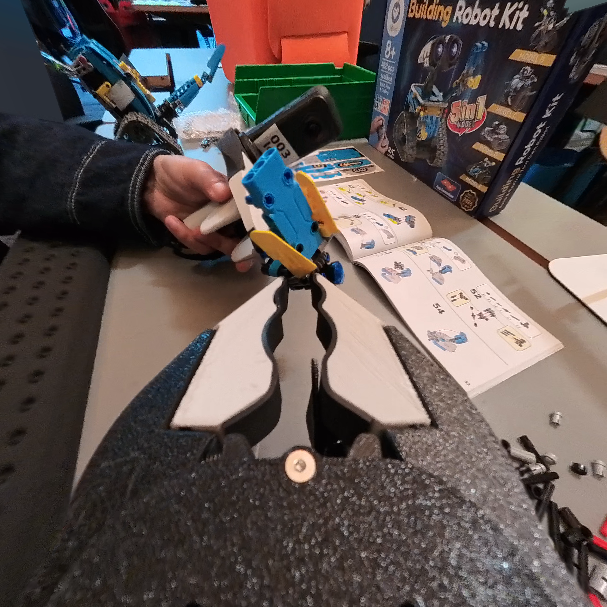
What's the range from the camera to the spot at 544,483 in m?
0.172 m
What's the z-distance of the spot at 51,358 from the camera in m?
0.201 m
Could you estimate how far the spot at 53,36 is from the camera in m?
2.124 m
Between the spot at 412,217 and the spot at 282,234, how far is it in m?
0.282 m
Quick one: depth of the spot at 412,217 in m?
0.346 m
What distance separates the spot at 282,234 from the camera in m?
0.127 m
